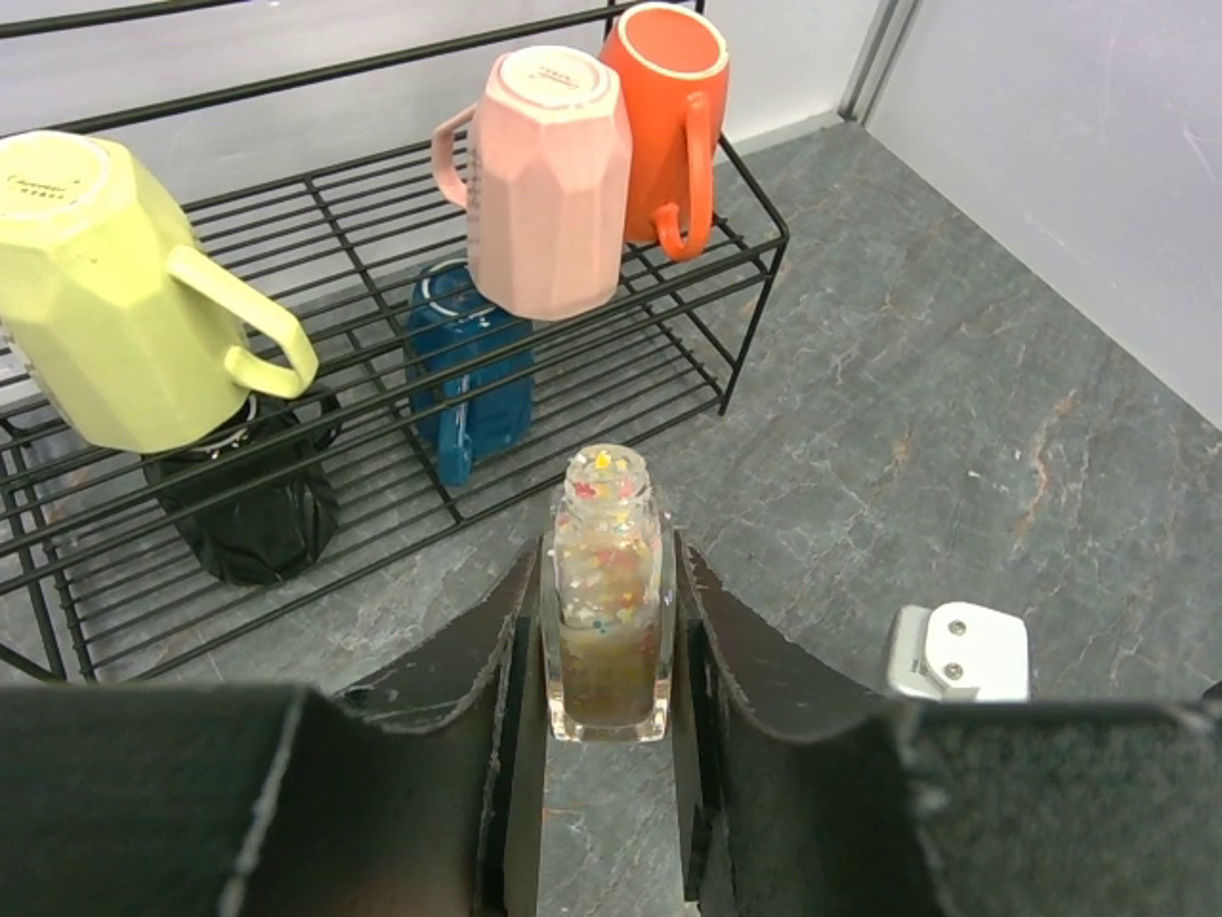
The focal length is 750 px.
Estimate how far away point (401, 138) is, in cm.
54.5
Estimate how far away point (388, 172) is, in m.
0.518
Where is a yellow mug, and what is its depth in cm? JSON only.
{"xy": [121, 316], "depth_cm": 27.5}
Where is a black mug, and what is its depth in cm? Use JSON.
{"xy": [256, 539], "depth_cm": 40.7}
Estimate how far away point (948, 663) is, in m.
0.254
